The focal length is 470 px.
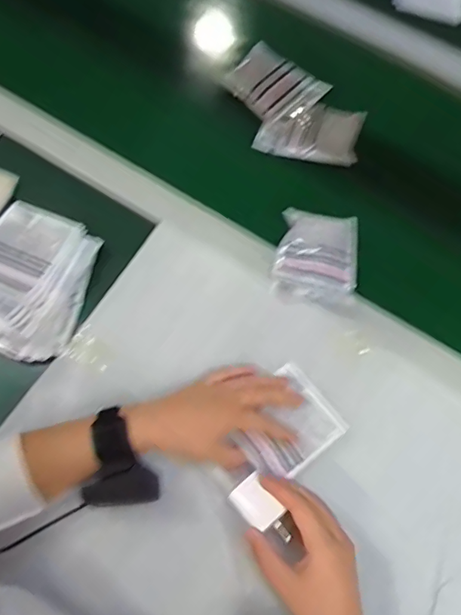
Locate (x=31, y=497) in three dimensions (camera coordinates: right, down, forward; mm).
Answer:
(-184, 175, 435)

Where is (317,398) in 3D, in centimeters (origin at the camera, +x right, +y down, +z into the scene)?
(9.5, 9.9, 51.2)

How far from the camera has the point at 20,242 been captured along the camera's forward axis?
1.814ft

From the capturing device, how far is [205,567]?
1.497 feet

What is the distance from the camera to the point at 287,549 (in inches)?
16.88

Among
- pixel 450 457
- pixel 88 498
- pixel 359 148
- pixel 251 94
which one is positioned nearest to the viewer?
pixel 88 498

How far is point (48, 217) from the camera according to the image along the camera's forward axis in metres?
0.57

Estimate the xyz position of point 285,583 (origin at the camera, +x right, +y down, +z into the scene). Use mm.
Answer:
(45, 227, 386)

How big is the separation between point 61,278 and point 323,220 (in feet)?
1.06

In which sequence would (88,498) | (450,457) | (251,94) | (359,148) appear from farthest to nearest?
(359,148)
(251,94)
(450,457)
(88,498)

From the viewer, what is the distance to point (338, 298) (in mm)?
556

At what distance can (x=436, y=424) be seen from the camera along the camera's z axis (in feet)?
1.73

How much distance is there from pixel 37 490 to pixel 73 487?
0.03 meters

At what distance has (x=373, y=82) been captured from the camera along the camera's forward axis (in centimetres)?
72.2

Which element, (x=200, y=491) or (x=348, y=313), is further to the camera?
(x=348, y=313)

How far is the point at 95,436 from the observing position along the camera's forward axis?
43.9cm

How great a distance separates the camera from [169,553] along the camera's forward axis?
1.503 ft

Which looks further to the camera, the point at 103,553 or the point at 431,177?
the point at 431,177

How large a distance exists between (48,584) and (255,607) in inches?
7.69

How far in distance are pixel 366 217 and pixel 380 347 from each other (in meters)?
0.34

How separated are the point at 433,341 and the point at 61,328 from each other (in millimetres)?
436

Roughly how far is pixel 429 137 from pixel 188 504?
65.6 centimetres

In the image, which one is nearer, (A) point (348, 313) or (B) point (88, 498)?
(B) point (88, 498)
